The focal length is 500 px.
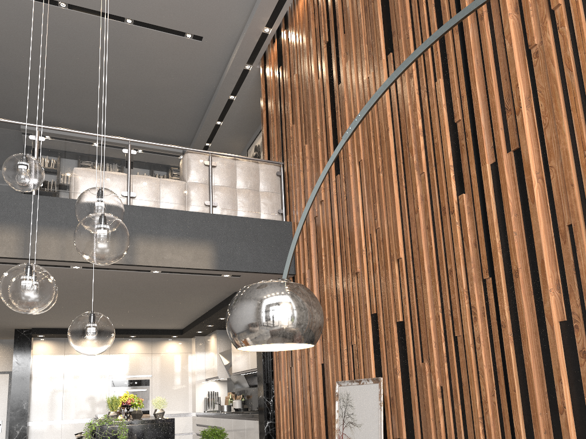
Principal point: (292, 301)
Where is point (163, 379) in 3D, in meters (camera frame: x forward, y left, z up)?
(9.27, 2.40, -1.45)

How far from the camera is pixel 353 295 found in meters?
4.32

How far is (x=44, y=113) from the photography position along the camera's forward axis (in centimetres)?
796

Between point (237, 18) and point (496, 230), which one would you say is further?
point (237, 18)

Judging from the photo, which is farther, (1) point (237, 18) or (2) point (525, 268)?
(1) point (237, 18)

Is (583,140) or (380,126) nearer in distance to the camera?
(583,140)

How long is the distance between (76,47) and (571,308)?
22.2 ft

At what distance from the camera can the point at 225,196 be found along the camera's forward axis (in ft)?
17.6

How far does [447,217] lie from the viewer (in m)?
3.23

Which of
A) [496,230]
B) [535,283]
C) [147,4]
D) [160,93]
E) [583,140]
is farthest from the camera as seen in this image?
[160,93]

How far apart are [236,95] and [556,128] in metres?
5.75

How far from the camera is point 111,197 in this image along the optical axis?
252 cm

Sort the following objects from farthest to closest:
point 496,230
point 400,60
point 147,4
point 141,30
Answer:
point 141,30
point 147,4
point 400,60
point 496,230

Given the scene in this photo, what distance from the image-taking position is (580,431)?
2357mm

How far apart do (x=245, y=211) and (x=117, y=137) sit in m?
1.48

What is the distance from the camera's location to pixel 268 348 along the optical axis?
68.8 inches

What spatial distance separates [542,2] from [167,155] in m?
3.68

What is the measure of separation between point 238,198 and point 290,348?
3.96m

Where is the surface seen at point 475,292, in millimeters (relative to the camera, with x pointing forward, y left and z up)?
(2976, -1086, 51)

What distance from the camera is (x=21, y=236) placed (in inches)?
174

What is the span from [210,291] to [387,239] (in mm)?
2867

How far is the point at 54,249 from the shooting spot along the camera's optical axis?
14.8ft

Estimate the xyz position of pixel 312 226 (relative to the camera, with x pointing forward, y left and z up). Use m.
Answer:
(5.09, -0.19, 0.76)
